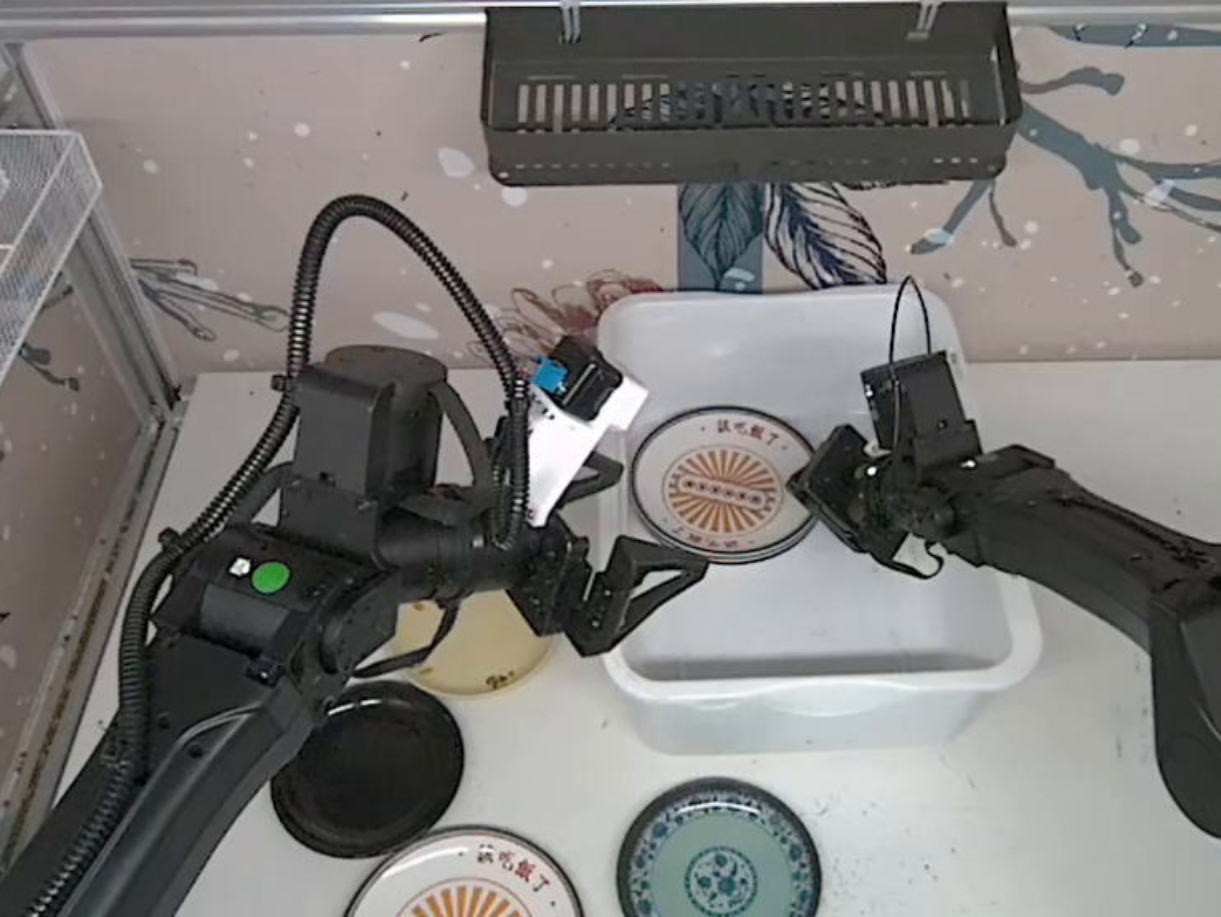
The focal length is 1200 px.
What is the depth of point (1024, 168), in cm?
107.8
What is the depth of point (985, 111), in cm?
94.6
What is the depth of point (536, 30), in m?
0.939
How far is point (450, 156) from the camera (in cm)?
108.9
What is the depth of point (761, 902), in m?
0.890
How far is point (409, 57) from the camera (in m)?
1.014
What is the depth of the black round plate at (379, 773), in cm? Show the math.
Real span ≈ 14.1 cm
Edges: (323, 851), (435, 695)
Span in pixels = sqrt((435 - 323)^2 + (851 - 695)^2) = 192 px
Depth = focal length * real span / span in pixels = 1200 * 14.1 / 192 = 88.1 cm
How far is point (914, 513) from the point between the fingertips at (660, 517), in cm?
20.0
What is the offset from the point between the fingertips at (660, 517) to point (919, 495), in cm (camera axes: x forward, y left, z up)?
10.1, -17.2, 1.2
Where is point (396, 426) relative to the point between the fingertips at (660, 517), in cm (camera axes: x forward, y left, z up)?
-15.4, 12.0, 4.6
